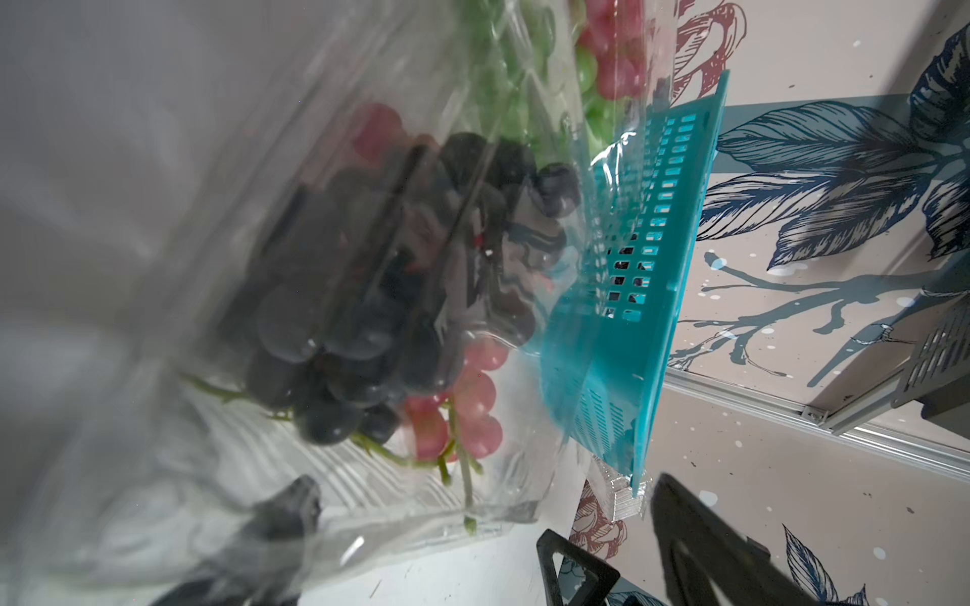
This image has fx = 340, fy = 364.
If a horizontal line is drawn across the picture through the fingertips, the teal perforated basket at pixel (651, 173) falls above it.
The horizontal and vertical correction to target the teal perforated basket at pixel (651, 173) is 11cm to the right and 5cm up.
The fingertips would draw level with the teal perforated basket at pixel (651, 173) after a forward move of 18cm.
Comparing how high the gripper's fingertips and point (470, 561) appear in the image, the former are higher.
